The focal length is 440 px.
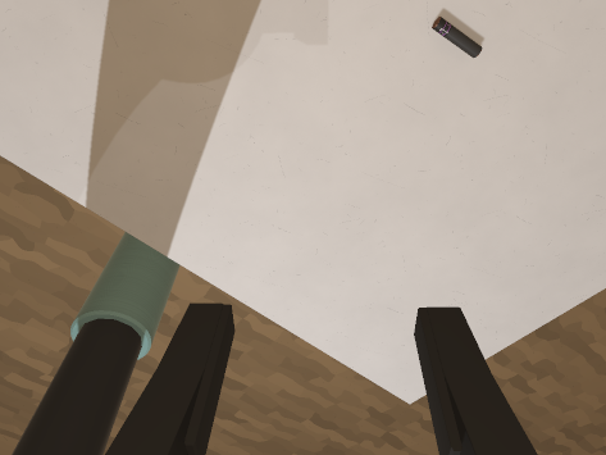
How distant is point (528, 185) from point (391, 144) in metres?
0.147

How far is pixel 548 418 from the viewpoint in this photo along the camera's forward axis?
211.3 centimetres

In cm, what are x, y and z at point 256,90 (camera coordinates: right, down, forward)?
(-3.9, -11.8, 37.4)

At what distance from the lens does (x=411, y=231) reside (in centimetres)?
46.1

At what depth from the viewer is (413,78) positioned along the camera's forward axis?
1.204ft

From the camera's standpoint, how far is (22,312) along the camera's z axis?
169.4 centimetres

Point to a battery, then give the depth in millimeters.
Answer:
[456, 37], 337 millimeters

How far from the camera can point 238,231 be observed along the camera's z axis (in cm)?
46.2

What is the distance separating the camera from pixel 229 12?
33.8cm

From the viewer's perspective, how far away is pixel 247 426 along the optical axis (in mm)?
2133

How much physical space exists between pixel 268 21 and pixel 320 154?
12.4 centimetres

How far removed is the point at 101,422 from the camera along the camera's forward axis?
1.397ft

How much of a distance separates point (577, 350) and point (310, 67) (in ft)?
6.431

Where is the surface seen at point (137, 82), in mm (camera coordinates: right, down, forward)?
(-138, -122, 371)
